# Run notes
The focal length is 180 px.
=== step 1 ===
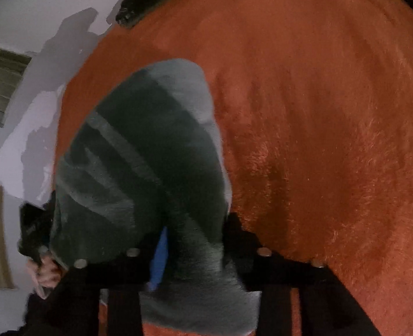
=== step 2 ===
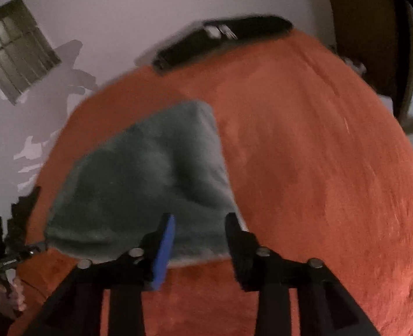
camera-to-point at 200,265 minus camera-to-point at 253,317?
0.062m.

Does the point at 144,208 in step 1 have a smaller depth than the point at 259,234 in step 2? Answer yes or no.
Yes.

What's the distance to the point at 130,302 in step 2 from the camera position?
0.052m.

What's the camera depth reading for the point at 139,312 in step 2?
0.048m.

